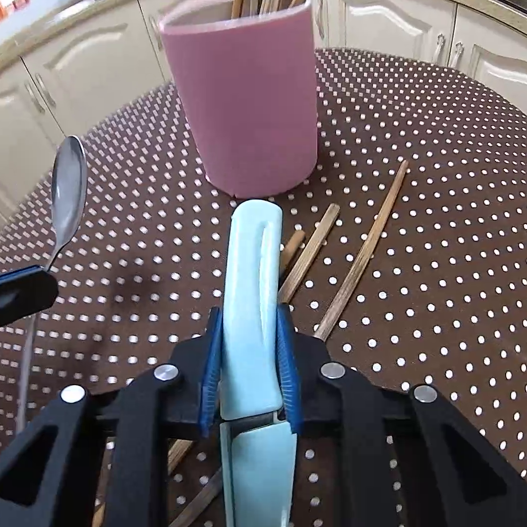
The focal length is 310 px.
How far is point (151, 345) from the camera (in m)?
0.147
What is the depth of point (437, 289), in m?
0.138
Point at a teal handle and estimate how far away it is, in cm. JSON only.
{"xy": [251, 386], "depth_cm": 10.1}
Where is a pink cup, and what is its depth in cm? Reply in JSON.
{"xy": [245, 75], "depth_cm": 12.5}
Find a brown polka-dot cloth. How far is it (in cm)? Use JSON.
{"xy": [496, 292], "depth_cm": 12.8}
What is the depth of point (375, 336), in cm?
13.1
